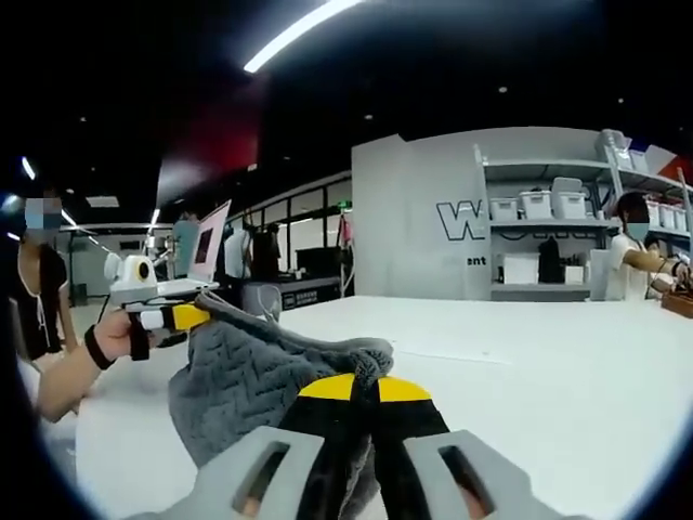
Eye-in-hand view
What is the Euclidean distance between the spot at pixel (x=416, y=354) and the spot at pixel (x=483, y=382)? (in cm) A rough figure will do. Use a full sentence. Measured in 3D, the distance from the spot at pixel (x=416, y=354) to the spot at pixel (x=483, y=382) is 16 centimeters.
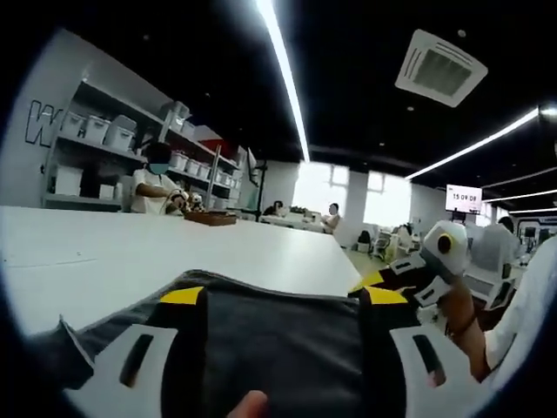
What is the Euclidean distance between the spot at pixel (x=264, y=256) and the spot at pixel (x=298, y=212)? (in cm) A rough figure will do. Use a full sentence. Measured in 3D, the distance from the spot at pixel (x=264, y=256) to the spot at pixel (x=298, y=212) is 335 centimeters.
